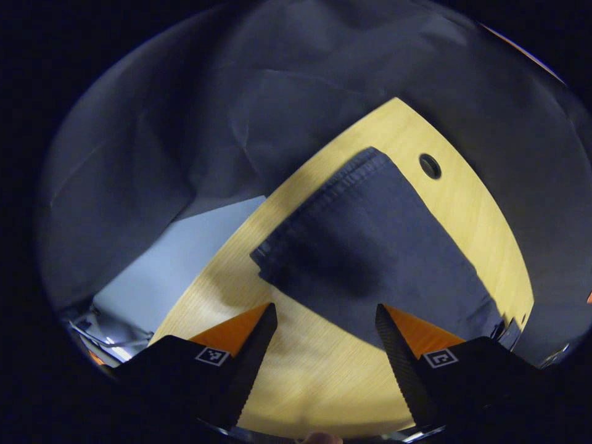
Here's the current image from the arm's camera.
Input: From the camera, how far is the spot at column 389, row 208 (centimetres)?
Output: 21.4 centimetres.
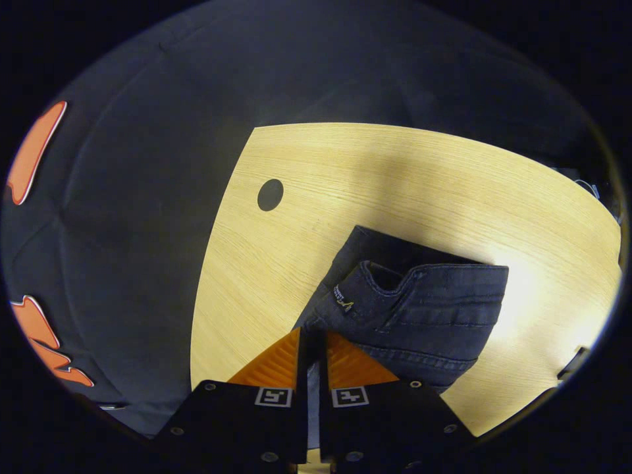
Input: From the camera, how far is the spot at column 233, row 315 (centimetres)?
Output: 31.0 centimetres.
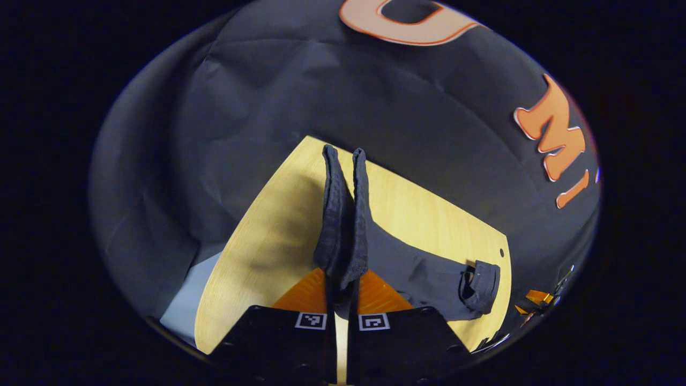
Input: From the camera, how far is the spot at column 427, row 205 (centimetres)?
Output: 47.4 centimetres.
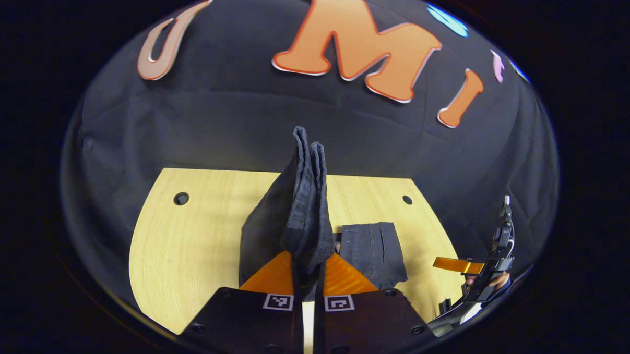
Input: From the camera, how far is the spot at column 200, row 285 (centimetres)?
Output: 22.3 centimetres.
